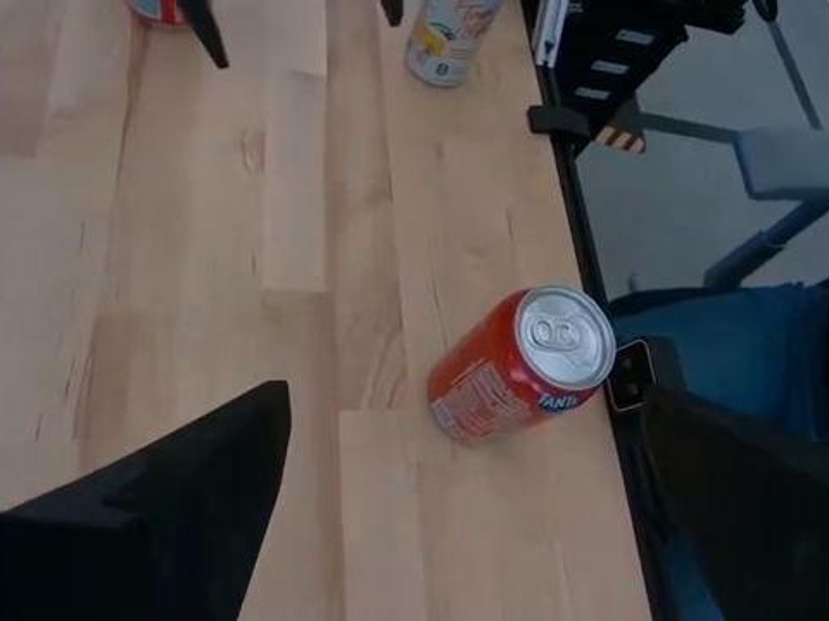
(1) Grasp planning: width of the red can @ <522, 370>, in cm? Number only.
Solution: 6.0
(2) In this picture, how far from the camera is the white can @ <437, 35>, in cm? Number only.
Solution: 43.0
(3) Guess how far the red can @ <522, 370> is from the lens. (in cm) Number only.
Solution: 26.2
